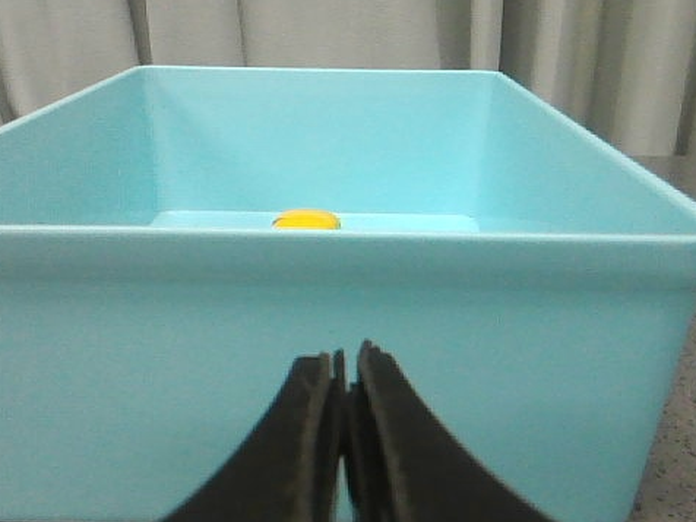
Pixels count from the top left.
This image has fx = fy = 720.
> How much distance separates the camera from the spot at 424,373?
By my estimate, the spot at 424,373 is 20.1 centimetres from the camera.
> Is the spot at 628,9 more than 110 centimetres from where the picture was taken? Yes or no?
No
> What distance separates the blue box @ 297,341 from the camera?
In this image, the depth of the blue box @ 297,341 is roughly 19.6 centimetres.
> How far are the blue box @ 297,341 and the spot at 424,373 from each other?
In the real scene, the blue box @ 297,341 and the spot at 424,373 are separated by 3.7 centimetres, point to point.
